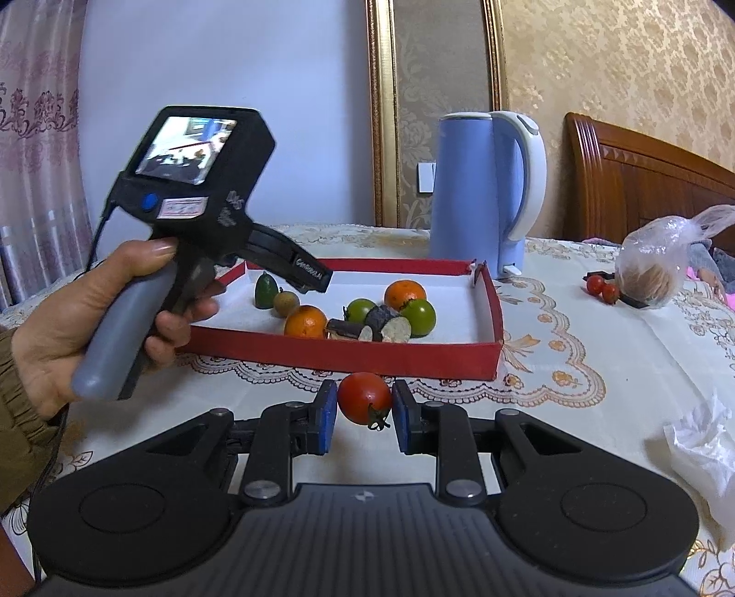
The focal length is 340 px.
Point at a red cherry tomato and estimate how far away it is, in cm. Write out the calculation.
Position in the image: (363, 394)
Edge pixels: (361, 424), (367, 372)
Apparent span = √((367 − 361)² + (424 − 372)²) = 52 px
True span ≈ 2.1 cm
Distance from the camera = focal length × true span ÷ apparent span = 340 × 2.1 ÷ 52 = 13.7 cm
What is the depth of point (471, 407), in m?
0.230
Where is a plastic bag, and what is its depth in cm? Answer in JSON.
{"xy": [652, 260], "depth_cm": 31.1}
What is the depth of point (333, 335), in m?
0.277
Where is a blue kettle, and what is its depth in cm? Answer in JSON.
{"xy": [491, 156], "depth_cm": 39.5}
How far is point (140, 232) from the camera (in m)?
1.119
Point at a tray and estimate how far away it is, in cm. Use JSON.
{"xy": [463, 347], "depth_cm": 24.4}
